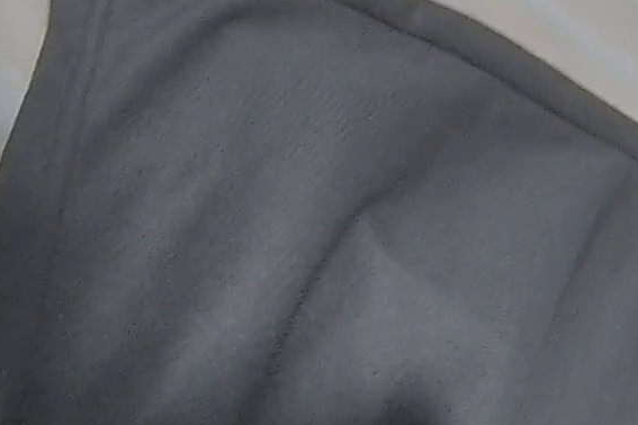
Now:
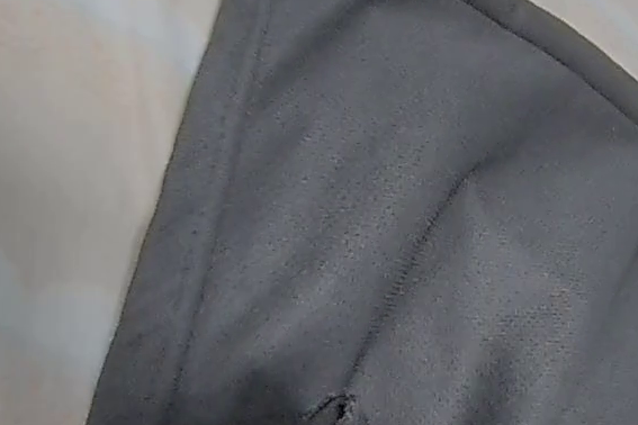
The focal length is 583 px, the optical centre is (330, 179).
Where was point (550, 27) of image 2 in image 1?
[457, 25]
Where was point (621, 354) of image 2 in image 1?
[565, 388]
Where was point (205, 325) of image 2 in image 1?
out of view
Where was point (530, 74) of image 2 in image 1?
[435, 82]
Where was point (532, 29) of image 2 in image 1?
[435, 30]
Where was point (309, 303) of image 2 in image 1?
[162, 391]
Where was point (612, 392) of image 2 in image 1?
out of view
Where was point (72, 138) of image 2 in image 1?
out of view
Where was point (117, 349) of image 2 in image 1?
out of view
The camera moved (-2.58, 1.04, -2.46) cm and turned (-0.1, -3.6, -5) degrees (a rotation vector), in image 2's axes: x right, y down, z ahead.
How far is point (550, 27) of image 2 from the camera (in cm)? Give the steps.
Same point in image 1: (457, 25)
Lens distortion: too large to triangulate
Depth ~ 21.8 cm
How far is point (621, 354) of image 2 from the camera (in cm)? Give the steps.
Same point in image 1: (565, 388)
Lens distortion: too large to triangulate
Depth ~ 19.8 cm
